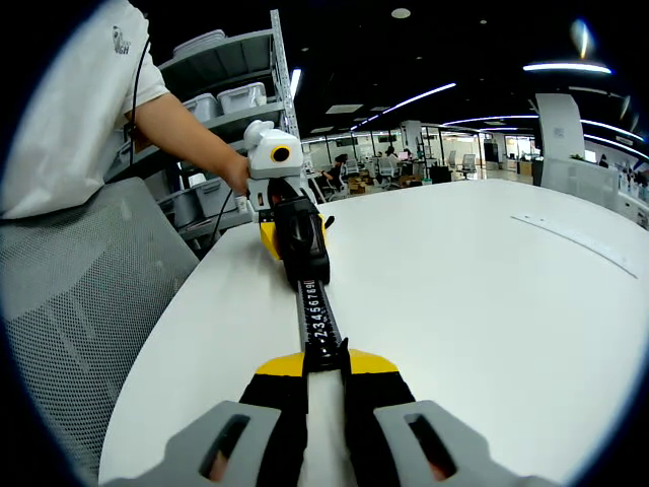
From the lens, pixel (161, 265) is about 274 millimeters away.
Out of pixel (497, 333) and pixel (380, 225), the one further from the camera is pixel (380, 225).
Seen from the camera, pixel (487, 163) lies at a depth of 4469 millimeters.
